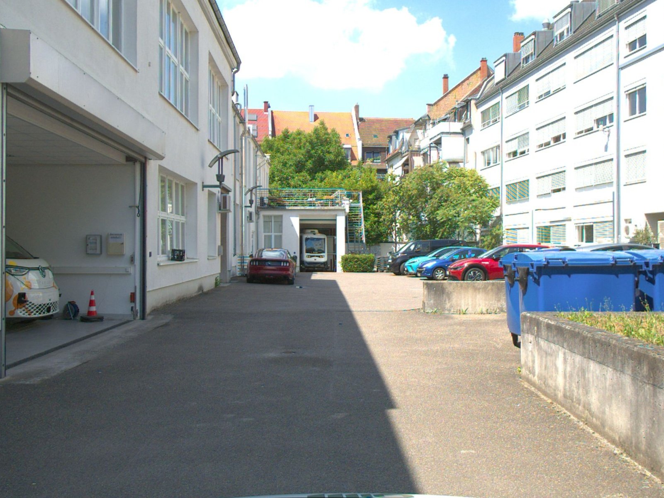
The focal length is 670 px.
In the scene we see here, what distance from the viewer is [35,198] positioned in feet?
44.8

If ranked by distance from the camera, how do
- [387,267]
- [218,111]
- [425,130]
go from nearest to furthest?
[218,111], [387,267], [425,130]

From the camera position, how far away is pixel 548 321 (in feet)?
21.5

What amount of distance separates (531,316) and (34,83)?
607cm

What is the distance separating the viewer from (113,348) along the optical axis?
9.98m

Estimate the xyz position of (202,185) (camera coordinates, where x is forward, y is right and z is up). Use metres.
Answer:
(20.46, -3.96, 1.84)

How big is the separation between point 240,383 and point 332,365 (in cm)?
153

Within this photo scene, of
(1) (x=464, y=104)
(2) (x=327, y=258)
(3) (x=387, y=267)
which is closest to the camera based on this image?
(3) (x=387, y=267)

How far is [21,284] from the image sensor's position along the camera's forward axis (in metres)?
11.4

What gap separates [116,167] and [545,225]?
113ft

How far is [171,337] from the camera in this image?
1106 cm

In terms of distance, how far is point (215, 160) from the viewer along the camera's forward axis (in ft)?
67.5

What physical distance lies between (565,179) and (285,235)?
17.6 meters

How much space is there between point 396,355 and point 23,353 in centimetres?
515

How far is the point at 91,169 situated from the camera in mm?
13693

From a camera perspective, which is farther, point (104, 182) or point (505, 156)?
point (505, 156)

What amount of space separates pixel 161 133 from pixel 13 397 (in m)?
9.52

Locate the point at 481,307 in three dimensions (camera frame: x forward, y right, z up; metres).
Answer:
(14.38, 3.19, -1.19)

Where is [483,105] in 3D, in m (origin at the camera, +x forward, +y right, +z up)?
(53.81, 12.11, 10.96)

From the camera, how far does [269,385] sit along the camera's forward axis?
7081 millimetres

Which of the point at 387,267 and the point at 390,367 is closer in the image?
the point at 390,367

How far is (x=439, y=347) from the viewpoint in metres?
9.75
